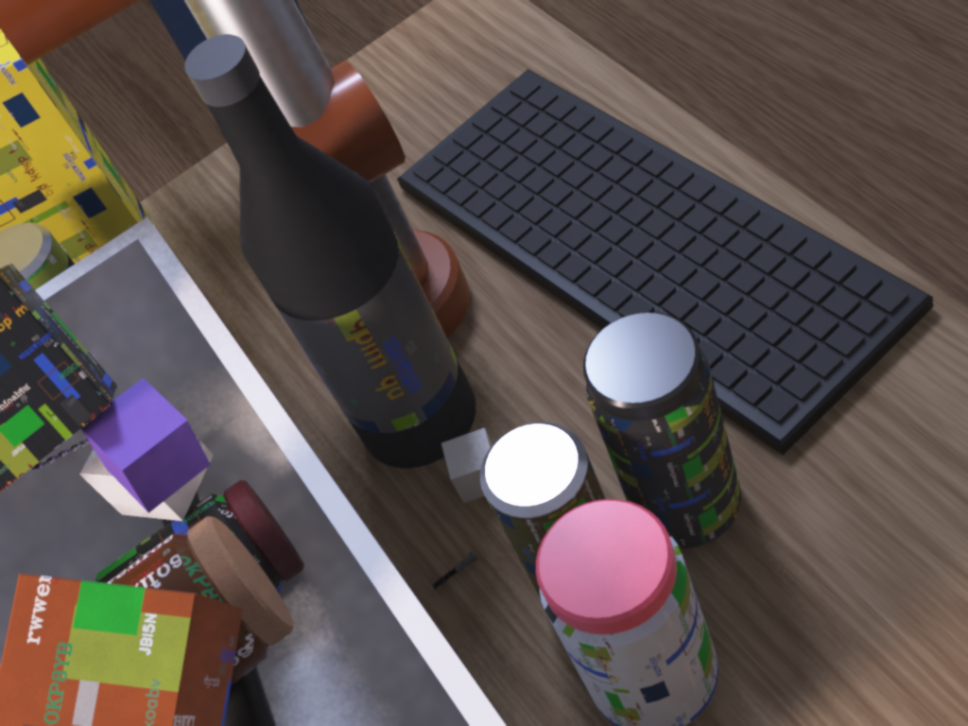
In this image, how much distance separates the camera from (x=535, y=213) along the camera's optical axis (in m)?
0.917

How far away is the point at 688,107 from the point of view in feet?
7.171

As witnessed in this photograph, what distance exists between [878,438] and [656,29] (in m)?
1.659

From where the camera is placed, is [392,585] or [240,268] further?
[240,268]

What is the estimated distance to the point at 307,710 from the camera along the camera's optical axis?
76.3 centimetres

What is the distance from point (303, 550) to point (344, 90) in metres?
0.272

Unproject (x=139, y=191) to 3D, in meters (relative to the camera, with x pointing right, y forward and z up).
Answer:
(-0.608, 2.440, 0.303)

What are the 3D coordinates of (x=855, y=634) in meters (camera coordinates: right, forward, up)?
(0.189, 0.705, -0.139)

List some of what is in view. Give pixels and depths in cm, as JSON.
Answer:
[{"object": "keyboard", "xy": [668, 251], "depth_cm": 86.6}, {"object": "block", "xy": [467, 462], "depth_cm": 80.1}]

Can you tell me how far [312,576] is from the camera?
0.814 meters

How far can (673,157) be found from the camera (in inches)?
36.07

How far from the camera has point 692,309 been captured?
837 millimetres

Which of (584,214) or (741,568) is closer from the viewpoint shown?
(741,568)

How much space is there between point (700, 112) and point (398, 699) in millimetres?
1579

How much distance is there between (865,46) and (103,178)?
154.0cm

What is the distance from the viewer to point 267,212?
68.5 cm

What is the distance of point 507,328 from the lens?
88.8cm

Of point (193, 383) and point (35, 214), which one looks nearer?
point (193, 383)
